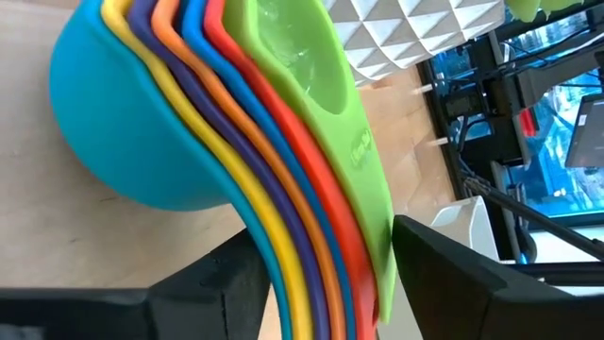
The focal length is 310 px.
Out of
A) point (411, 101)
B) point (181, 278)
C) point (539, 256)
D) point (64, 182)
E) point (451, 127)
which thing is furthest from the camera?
point (539, 256)

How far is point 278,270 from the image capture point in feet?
0.249

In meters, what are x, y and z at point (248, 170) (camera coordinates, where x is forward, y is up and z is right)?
(0.069, 0.001, -0.013)

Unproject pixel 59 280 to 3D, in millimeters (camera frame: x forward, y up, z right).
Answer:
(85, -30, -69)

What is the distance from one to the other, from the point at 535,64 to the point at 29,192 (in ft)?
2.341

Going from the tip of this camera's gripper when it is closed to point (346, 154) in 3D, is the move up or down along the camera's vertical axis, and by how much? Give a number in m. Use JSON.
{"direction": "up", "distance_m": 0.024}

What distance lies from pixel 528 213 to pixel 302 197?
25.90 inches

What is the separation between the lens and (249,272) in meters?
0.073

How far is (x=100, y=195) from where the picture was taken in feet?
0.326

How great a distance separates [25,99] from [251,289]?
85 millimetres

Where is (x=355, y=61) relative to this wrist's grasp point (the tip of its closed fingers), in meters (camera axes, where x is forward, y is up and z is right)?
(0.055, 0.079, 0.017)

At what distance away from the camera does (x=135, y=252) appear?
0.104 meters

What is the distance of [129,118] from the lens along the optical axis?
69 mm

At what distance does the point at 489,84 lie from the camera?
540 millimetres

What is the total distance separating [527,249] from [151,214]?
1.090m

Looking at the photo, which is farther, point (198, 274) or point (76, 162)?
point (76, 162)

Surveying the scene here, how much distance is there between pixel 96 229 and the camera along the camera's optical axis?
0.315 ft

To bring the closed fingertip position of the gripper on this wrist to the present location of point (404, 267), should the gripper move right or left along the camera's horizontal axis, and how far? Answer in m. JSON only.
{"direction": "right", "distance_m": 0.021}

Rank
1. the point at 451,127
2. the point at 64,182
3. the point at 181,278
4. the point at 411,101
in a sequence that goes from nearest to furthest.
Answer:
the point at 181,278 → the point at 64,182 → the point at 411,101 → the point at 451,127

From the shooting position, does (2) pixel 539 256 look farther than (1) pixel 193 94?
Yes

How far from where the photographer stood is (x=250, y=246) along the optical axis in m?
0.079

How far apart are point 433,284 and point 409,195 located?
32.1cm

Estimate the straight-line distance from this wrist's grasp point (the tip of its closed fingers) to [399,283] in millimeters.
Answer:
134

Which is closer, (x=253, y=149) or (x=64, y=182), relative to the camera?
(x=253, y=149)

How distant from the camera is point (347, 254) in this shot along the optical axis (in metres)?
0.077

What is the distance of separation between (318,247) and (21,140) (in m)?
0.088

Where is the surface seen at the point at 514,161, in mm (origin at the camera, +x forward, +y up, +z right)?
(929, 35, 644)
